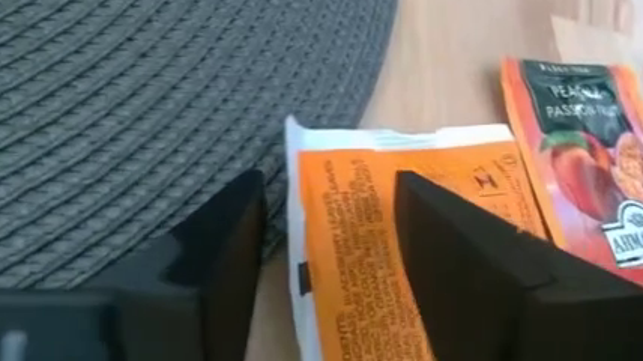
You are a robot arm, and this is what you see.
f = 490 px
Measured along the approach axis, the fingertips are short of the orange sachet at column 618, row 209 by 29 mm.
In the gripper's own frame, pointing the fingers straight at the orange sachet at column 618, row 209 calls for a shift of 88 mm right and 21 mm down.
